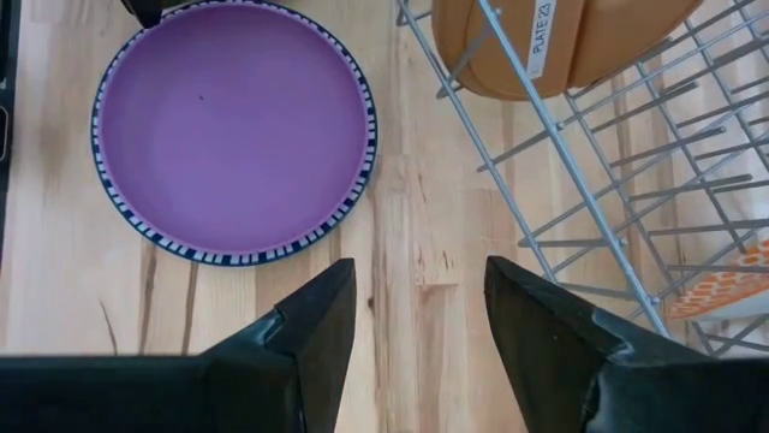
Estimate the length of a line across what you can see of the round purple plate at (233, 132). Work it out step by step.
Physical size ≈ 21.0 cm
Opposite edges: (93, 132), (376, 132)
Size in pixels = 376 − 93 = 283 px
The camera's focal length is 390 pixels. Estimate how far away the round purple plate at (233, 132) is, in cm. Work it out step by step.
Depth = focal length × physical size / size in pixels = 390 × 21.0 / 283 = 28.9 cm
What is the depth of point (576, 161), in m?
0.369
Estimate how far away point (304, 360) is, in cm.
6.0
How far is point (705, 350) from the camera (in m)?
0.370
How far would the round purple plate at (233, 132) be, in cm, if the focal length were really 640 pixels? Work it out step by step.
Depth = focal length × physical size / size in pixels = 640 × 21.0 / 283 = 47.5 cm
